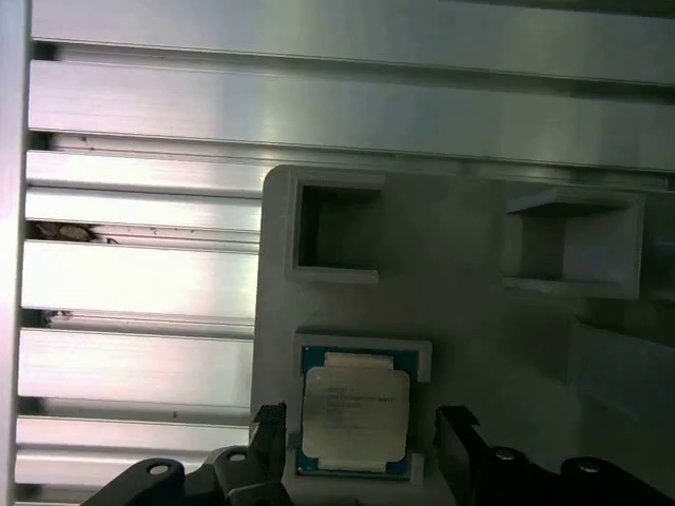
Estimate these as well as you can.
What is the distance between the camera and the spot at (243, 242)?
about 19 centimeters
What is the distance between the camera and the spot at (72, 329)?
about 19 centimeters
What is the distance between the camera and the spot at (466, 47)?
about 19 centimeters
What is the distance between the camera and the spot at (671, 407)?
about 13 centimeters
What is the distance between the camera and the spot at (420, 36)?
about 19 centimeters
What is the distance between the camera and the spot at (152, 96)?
about 18 centimeters
